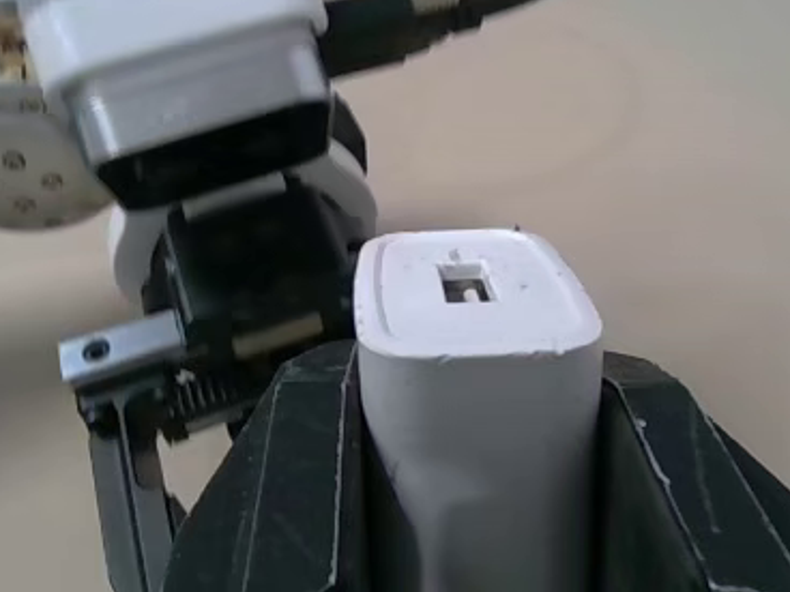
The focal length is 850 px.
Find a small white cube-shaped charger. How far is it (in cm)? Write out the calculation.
Pixel: (473, 391)
Edge pixels: (391, 493), (589, 493)
Span in the image = 589 - 391 = 198 px
True span ~ 1.8 cm
Distance = focal length * true span / span in the image = 850 * 1.8 / 198 = 7.7 cm
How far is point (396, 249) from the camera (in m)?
0.09
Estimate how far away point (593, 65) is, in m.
0.41
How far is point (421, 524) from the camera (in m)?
0.07
